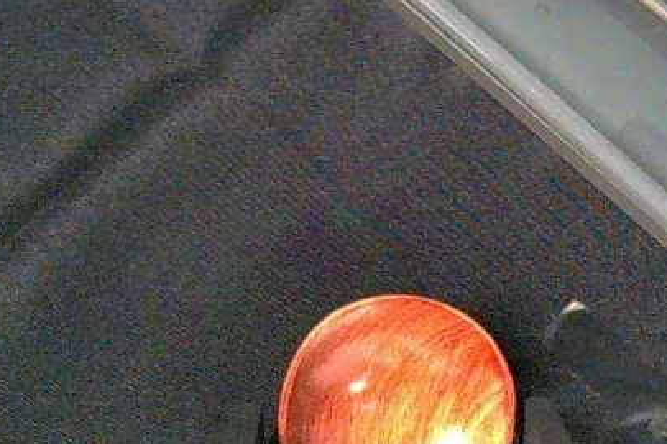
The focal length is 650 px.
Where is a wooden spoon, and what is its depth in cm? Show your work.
Position in the image: (395, 420)
Opposite edges: (281, 439), (515, 412)
Apparent span = sqrt((515 - 281)^2 + (439 - 412)^2) = 236 px
Real span: about 6.3 cm
Depth = focal length * real span / apparent span = 650 * 6.3 / 236 = 17.4 cm
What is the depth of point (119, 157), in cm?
21.6
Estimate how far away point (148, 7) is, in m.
0.23
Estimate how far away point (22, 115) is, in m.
0.22
